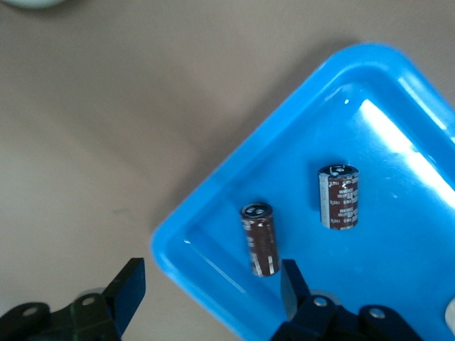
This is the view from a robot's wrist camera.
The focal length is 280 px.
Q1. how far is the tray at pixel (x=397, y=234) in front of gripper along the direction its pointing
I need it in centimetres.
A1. about 8 centimetres

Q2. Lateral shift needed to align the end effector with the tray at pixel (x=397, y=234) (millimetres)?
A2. right by 159 millimetres

